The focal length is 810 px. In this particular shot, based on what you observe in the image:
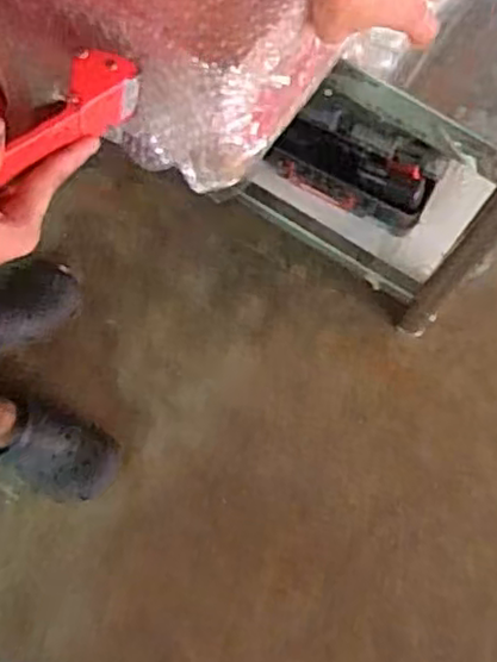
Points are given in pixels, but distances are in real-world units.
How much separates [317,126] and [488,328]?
1.561 feet

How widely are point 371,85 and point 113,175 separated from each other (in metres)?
0.621

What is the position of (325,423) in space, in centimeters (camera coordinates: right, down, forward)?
(12.9, 14.5, 135.9)

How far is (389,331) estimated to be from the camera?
4.469 feet

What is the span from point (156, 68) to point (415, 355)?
95.2 centimetres

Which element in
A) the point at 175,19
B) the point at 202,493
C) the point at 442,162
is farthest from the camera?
the point at 202,493

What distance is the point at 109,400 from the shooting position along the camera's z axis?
127.4cm

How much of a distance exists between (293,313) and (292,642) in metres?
0.495

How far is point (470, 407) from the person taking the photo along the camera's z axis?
134.0 cm

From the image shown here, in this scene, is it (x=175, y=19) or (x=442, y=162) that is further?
(x=442, y=162)

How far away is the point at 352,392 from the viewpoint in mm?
1361

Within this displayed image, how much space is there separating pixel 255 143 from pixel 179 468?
831 millimetres

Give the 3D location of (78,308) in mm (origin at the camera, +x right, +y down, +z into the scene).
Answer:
(-273, -41, 1312)

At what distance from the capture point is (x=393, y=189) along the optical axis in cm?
120.7

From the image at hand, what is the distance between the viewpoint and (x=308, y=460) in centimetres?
135.1

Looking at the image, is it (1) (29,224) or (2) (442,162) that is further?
(2) (442,162)

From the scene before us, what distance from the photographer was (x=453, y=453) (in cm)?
132.8

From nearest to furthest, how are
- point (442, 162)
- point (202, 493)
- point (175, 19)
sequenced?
point (175, 19), point (442, 162), point (202, 493)

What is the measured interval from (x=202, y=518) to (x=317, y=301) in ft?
1.288

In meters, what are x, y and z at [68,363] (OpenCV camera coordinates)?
(-0.279, 0.045, 1.282)

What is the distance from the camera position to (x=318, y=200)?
1.261 meters

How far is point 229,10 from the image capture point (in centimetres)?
46.8
